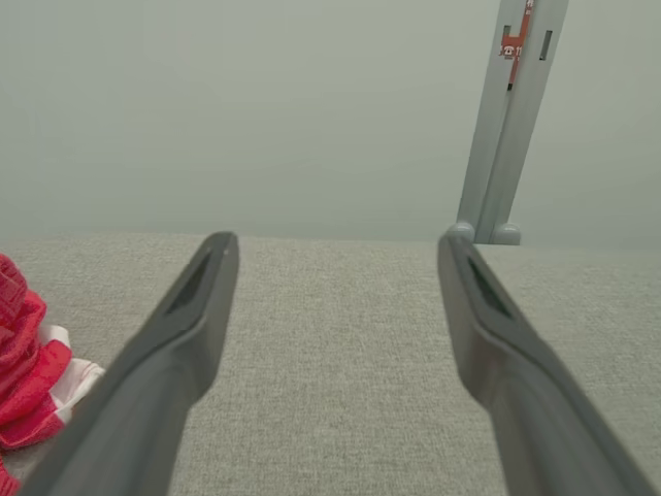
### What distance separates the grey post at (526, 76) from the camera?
~612mm

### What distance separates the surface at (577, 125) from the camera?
~647mm

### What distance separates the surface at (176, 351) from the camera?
~77mm

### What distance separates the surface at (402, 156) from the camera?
~656mm

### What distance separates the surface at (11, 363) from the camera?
~203mm

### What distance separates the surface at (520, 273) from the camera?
~360mm

